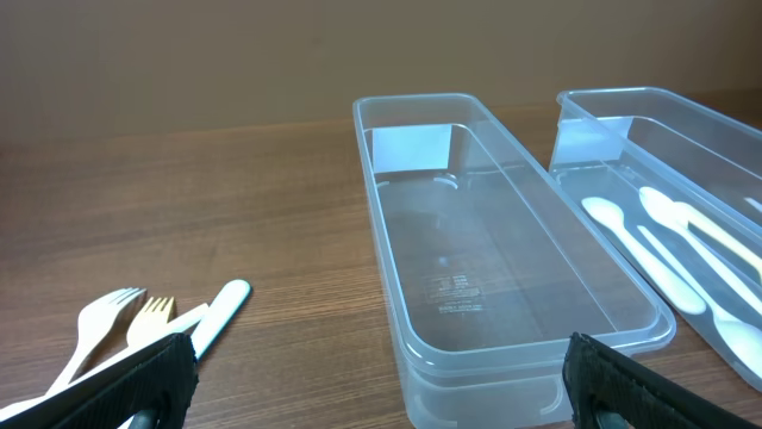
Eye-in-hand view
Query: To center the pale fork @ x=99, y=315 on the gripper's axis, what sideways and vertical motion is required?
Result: 21.1 cm left / 12.1 cm down
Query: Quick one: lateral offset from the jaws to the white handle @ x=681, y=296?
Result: 24.1 cm right
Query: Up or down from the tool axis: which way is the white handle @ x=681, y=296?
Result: Down
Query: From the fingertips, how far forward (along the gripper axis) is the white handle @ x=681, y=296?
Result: Approx. 17.7 cm
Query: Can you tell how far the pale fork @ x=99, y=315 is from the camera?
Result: Approx. 28.7 cm
